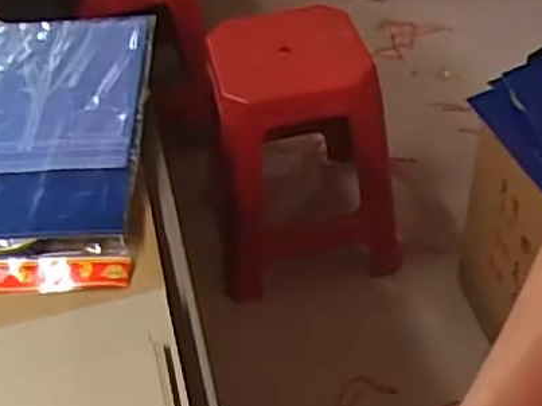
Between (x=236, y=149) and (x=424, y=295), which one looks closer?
(x=424, y=295)

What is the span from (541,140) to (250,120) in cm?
49.2

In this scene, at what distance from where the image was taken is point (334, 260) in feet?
5.007

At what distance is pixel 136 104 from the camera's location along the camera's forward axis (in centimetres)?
81.1

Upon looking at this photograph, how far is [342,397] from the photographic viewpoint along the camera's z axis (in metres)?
1.389

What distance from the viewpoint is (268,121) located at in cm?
139.2

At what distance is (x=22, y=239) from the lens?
665mm

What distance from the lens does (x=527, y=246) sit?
1174mm

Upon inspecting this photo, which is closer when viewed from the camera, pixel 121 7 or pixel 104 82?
pixel 104 82

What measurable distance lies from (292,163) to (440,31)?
67.7 cm

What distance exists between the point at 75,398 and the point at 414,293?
1.094 m

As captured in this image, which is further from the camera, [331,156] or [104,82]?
[331,156]

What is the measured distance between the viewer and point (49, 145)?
2.492 ft

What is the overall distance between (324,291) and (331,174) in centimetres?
37.2

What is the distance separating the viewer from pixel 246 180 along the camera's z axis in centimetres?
177.0

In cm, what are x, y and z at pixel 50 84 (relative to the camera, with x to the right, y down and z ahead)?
(-24.7, -13.3, 85.6)

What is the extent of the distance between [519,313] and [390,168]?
1471 mm

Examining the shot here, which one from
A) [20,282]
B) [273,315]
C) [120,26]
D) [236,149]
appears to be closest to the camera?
[20,282]

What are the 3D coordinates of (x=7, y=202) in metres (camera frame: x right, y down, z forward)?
(-0.237, -0.001, 0.686)

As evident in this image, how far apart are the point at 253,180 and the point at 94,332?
117.3cm

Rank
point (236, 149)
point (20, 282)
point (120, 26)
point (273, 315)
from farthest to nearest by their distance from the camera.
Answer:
point (236, 149) → point (273, 315) → point (120, 26) → point (20, 282)

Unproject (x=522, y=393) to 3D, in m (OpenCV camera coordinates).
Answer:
(0.118, 0.089, 0.373)

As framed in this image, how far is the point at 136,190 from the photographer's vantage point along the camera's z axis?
693 mm
